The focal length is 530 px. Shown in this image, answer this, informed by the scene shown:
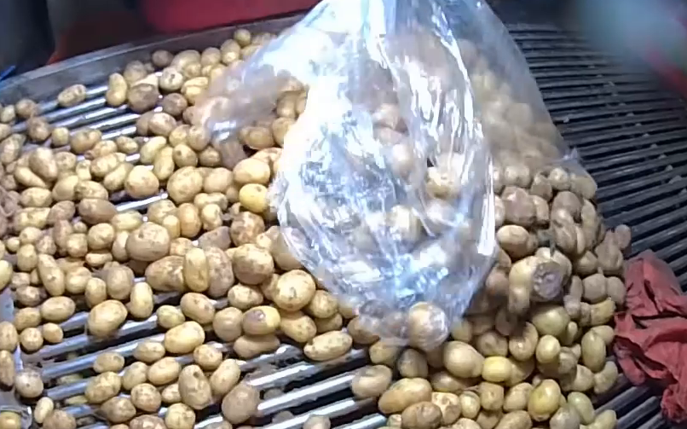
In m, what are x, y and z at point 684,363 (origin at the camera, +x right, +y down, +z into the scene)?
(0.553, 0.198, 0.678)

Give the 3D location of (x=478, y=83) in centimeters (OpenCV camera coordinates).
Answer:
(23.2, -22.4, 85.0)

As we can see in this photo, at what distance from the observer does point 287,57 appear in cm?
63.1

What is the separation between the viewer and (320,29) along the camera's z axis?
658 mm

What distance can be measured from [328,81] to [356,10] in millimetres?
105

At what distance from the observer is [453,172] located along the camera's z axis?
0.565 meters

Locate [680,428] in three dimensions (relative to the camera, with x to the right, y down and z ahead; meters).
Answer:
(0.572, 0.306, 0.675)

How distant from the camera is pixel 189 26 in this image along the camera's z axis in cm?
88.6

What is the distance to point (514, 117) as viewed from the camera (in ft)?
2.666

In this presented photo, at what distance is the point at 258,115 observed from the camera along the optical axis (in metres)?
0.759

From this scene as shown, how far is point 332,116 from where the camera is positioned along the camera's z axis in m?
0.643

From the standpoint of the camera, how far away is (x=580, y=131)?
3.401 feet

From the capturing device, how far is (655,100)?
1.242 metres
